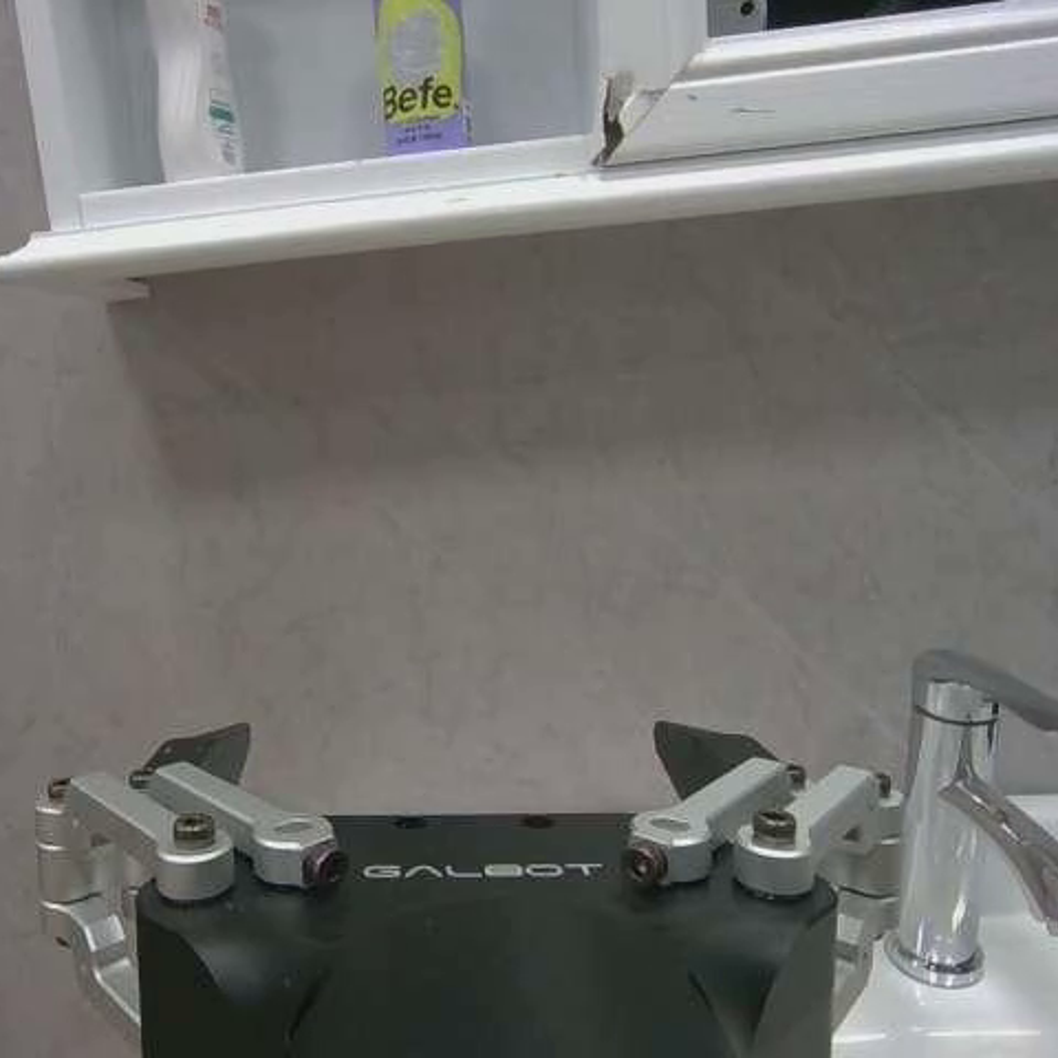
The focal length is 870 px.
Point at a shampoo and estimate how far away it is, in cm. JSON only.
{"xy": [422, 78], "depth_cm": 41.4}
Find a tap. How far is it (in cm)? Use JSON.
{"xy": [970, 810], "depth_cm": 43.7}
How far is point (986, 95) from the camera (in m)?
0.372
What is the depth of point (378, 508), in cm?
53.9
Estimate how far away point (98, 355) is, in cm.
53.2
